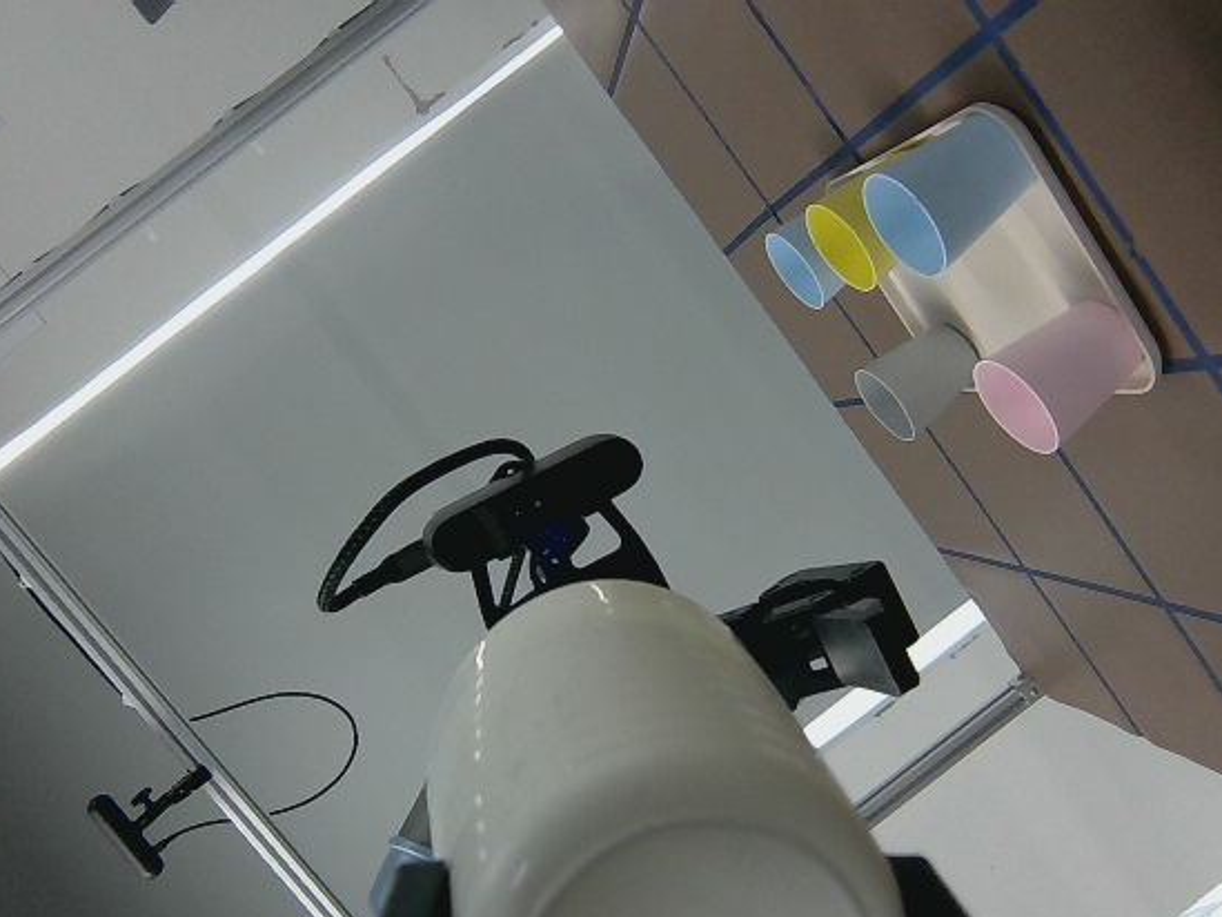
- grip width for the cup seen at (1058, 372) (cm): 6.4
